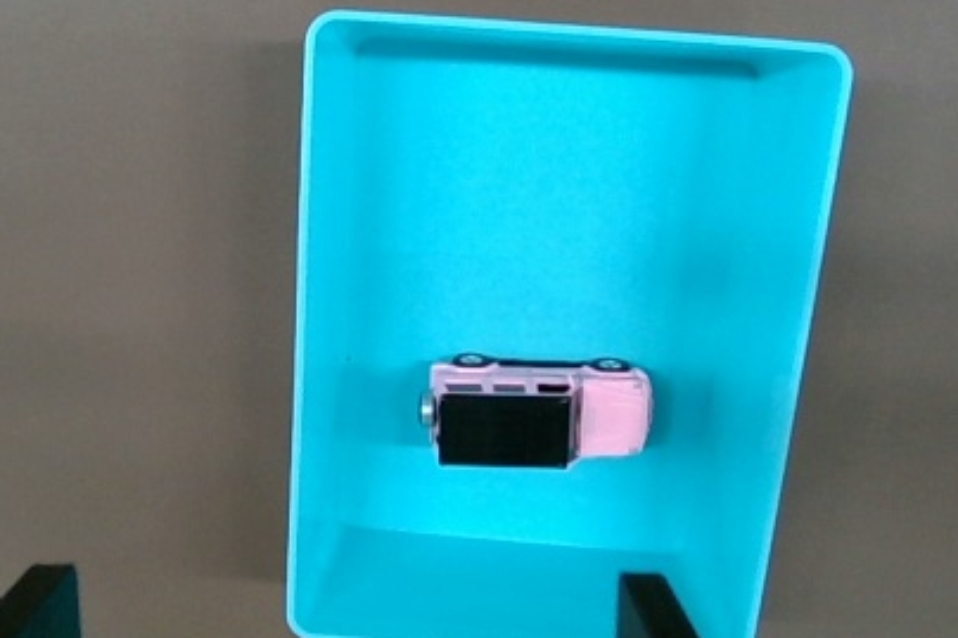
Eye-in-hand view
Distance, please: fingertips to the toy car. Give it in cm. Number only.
33.6
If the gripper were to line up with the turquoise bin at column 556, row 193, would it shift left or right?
right
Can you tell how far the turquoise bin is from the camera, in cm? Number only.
51.6
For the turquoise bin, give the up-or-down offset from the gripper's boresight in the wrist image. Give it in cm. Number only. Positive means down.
-5.4
